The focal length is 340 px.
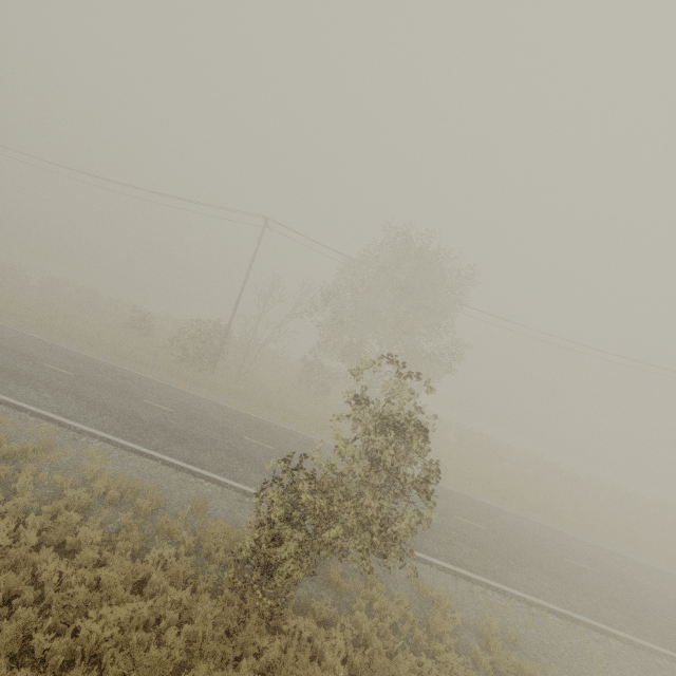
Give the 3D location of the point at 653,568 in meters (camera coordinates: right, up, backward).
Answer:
(16.02, -11.73, -17.17)

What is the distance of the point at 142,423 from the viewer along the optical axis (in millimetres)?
13516

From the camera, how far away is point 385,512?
27.1 feet

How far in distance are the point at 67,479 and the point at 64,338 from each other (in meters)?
16.1

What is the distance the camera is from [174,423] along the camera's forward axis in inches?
569

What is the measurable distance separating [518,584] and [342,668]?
8.20m

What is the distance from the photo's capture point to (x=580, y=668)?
916 centimetres

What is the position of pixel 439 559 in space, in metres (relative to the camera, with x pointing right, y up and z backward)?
(3.48, -7.56, -11.55)

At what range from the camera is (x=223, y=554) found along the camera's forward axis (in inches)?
332

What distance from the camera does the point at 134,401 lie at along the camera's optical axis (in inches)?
594

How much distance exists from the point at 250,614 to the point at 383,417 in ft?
16.9

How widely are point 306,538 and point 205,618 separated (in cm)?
273

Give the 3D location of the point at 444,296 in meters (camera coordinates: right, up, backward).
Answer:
(6.92, 2.72, -22.03)

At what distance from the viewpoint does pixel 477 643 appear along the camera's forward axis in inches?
345

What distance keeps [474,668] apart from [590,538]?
1578cm

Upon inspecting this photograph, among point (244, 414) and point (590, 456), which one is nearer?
point (244, 414)

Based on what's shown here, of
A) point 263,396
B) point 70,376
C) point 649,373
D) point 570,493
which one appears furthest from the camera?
point 649,373

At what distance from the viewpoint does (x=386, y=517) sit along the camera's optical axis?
8.80 meters

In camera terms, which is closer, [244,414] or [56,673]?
[56,673]

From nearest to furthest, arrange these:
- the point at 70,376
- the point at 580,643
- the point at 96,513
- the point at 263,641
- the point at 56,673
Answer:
the point at 56,673 → the point at 263,641 → the point at 96,513 → the point at 580,643 → the point at 70,376

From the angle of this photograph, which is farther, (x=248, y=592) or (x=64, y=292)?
(x=64, y=292)
